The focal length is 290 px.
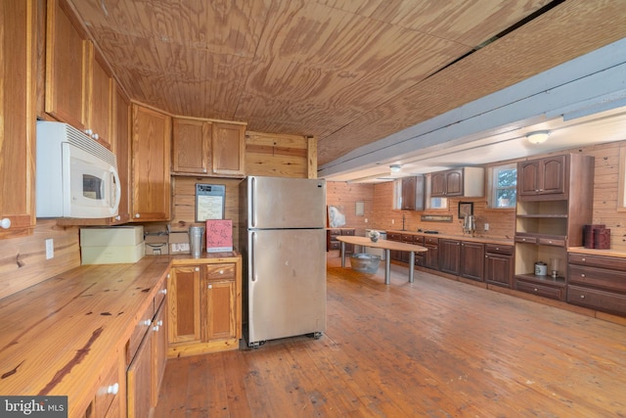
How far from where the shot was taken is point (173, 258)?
265cm

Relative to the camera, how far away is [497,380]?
2316 millimetres

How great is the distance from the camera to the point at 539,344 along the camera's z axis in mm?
2967

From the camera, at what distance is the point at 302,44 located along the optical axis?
1.67 meters

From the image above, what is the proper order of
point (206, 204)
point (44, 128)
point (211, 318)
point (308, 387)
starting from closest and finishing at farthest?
point (44, 128), point (308, 387), point (211, 318), point (206, 204)

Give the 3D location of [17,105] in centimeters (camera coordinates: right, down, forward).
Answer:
(-99, -35, 96)

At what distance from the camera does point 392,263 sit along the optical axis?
7.30 m

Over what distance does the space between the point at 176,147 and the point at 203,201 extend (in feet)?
2.09

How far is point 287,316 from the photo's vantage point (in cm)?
292

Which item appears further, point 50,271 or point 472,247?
point 472,247

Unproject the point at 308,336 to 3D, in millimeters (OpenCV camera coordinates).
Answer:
(-48, 1381, 3121)

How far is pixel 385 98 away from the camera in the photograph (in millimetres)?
2453

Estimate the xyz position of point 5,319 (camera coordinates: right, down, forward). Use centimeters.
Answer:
(-126, 45, 117)

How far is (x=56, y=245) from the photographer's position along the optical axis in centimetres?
189

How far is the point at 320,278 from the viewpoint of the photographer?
3031mm

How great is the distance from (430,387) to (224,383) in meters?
1.61

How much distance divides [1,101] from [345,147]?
13.2 feet

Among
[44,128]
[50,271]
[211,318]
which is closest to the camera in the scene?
[44,128]

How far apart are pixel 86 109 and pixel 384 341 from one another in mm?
3106

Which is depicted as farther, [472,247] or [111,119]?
[472,247]

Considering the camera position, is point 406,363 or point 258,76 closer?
point 258,76

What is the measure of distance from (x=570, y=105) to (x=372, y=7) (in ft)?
6.13

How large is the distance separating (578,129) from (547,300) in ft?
8.13
